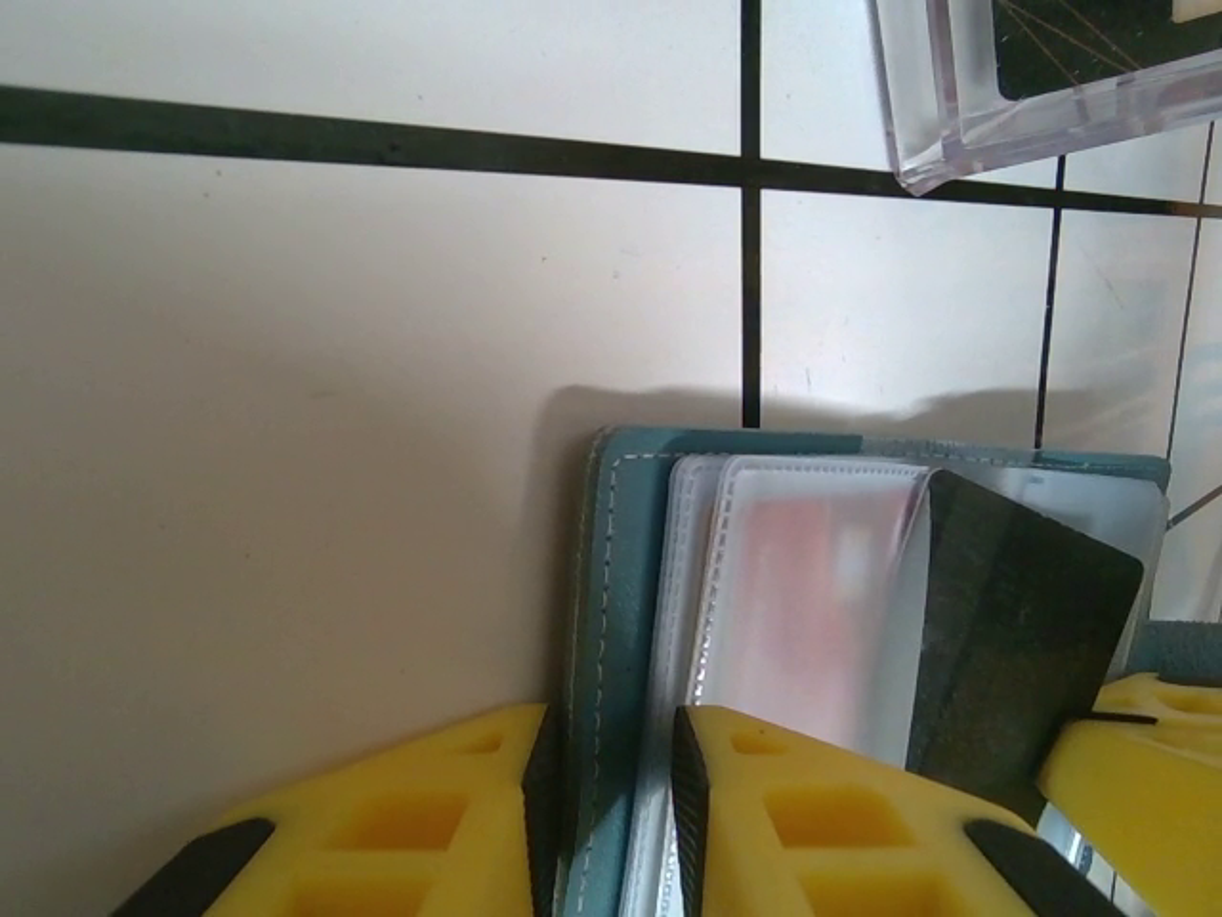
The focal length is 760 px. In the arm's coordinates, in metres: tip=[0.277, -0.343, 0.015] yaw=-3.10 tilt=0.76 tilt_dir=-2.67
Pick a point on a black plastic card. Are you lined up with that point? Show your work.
Black plastic card: at (1058, 46)
Spot straight below the gripper: (618, 738)
Error right in the image ≈ 0.081 m
Error up in the image ≈ 0.095 m
Image right, in the arm's axes = (cos(yaw), sin(yaw)) = (cos(-3.10), sin(-3.10)) = (-0.999, -0.042)
Image up, in the arm's axes = (-sin(yaw), cos(yaw)) = (0.042, -0.999)
Move = error right * image right + error up * image up = 0.081 * (-0.999, -0.042) + 0.095 * (0.042, -0.999) = (-0.077, -0.098) m
Goal = tip + move = (0.277, -0.343) + (-0.077, -0.098) = (0.200, -0.441) m
Distance to move = sqrt((-0.077)^2 + (-0.098)^2) = 0.125 m
Lined up (within 0.02 m)? 0.125 >= 0.02, so no
